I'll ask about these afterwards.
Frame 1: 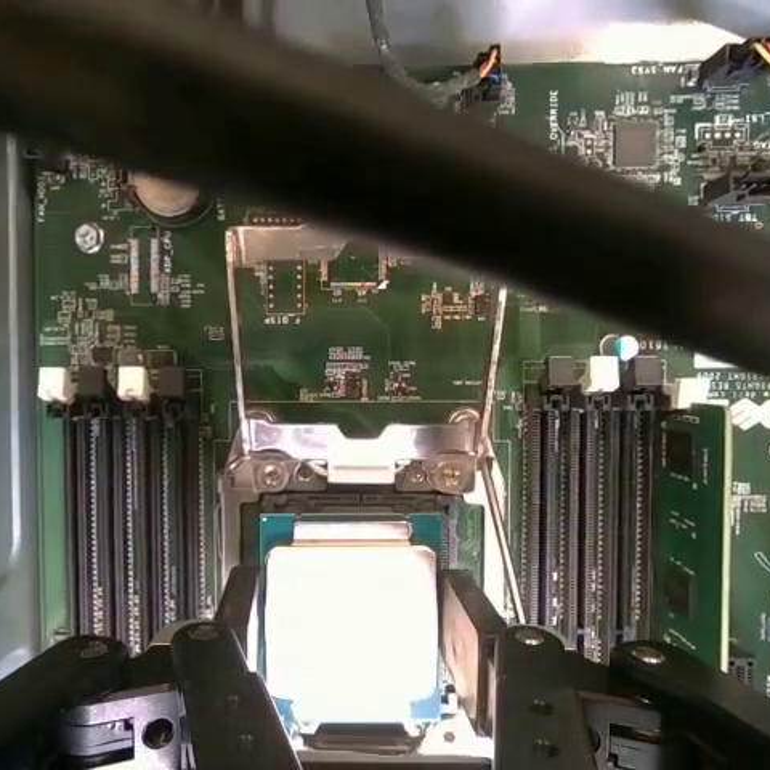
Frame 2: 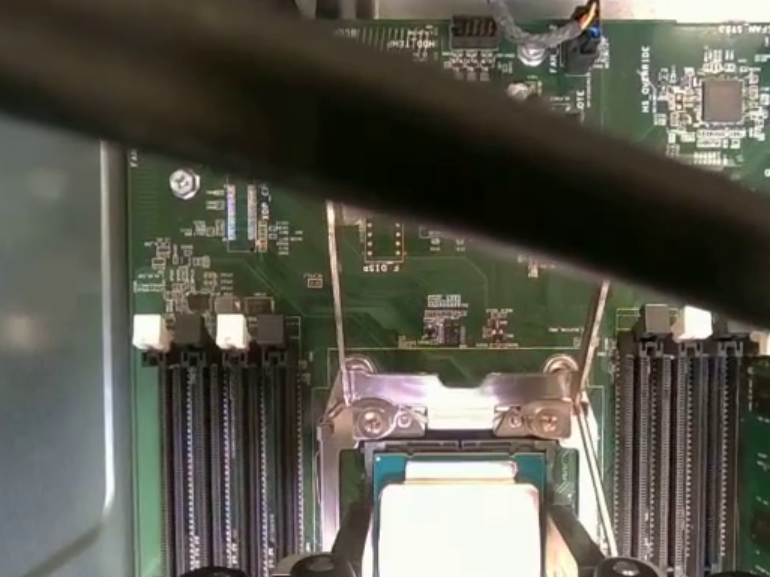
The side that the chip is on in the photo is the right.
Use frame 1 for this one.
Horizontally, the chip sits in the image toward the right.
